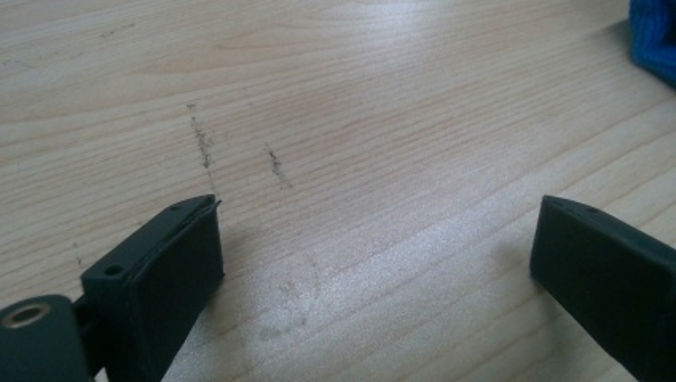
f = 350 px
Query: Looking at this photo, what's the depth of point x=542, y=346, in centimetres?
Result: I'd say 8.9 centimetres.
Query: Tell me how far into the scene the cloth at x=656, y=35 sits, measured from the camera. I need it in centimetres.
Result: It's 12.7 centimetres away.
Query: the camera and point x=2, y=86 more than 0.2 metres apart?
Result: No
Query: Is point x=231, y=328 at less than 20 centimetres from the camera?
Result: Yes
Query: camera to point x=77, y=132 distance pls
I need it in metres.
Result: Around 0.121 metres.
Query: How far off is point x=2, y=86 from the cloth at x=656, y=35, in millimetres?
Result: Estimated: 246 millimetres.
